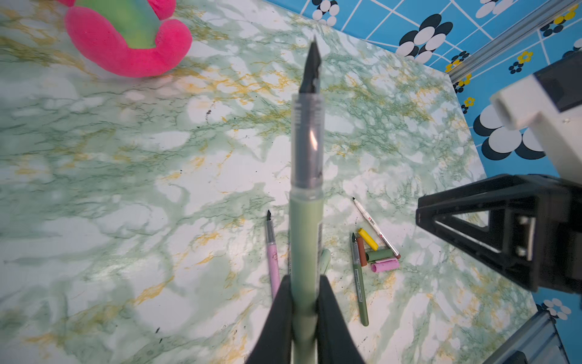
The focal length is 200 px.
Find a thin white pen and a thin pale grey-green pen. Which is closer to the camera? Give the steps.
Thin white pen: at (358, 205), depth ~ 36.1 cm
Thin pale grey-green pen: at (302, 220), depth ~ 6.4 cm
Comparison: 6.4 < 36.1
Answer: thin pale grey-green pen
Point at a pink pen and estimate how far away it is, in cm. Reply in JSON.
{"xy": [271, 247], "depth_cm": 26.9}
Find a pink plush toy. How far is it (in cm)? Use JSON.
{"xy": [120, 34], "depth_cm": 20.9}
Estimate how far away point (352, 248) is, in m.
0.331
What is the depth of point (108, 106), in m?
0.241
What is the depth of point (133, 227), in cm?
22.0
